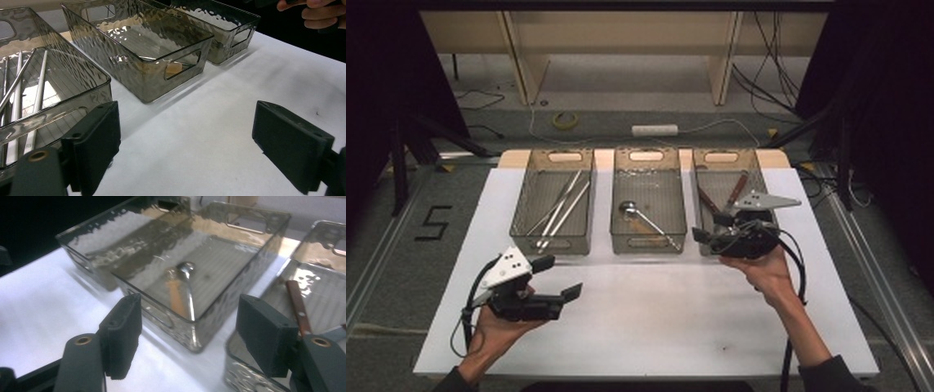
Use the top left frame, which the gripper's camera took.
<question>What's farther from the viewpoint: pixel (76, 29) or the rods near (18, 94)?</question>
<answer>pixel (76, 29)</answer>
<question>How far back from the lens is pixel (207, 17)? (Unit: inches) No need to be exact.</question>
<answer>20 in</answer>
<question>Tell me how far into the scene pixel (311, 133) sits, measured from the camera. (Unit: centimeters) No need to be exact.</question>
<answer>6 cm</answer>
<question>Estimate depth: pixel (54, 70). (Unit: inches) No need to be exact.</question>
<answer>12 in</answer>
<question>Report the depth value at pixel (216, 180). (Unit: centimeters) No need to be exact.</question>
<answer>20 cm</answer>
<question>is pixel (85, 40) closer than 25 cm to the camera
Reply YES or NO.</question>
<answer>NO</answer>
